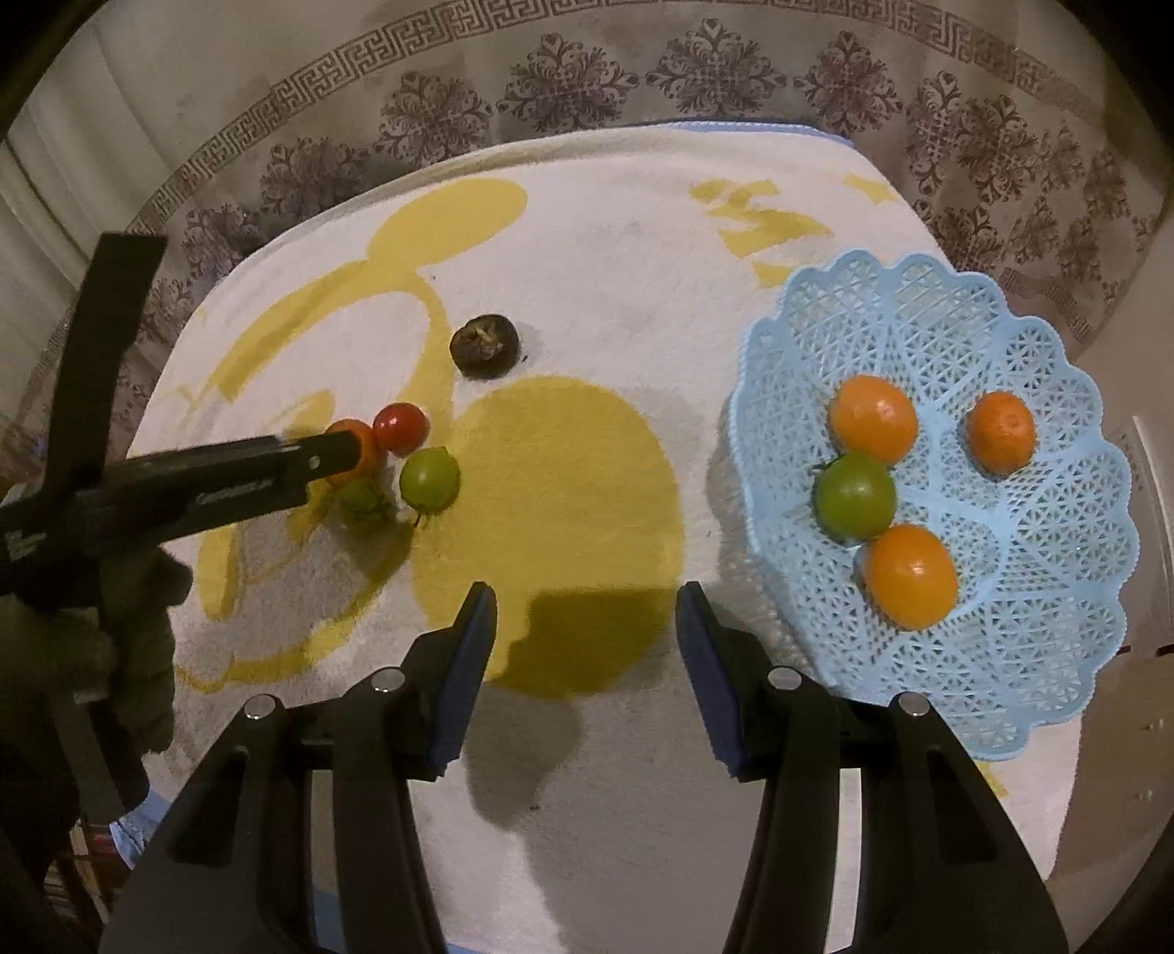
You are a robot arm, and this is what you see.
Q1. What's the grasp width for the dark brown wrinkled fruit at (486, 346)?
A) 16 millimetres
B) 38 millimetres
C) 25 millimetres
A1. B

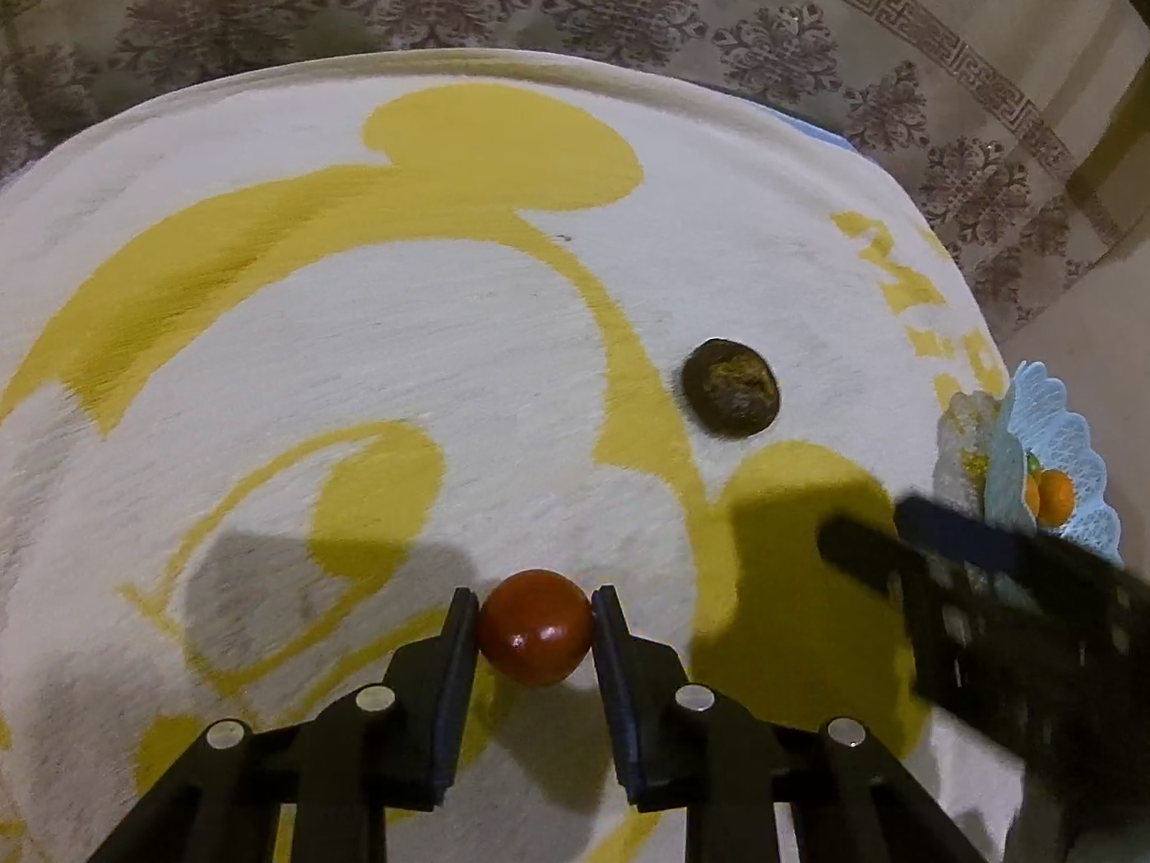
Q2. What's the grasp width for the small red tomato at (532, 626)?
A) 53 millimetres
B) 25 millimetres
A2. B

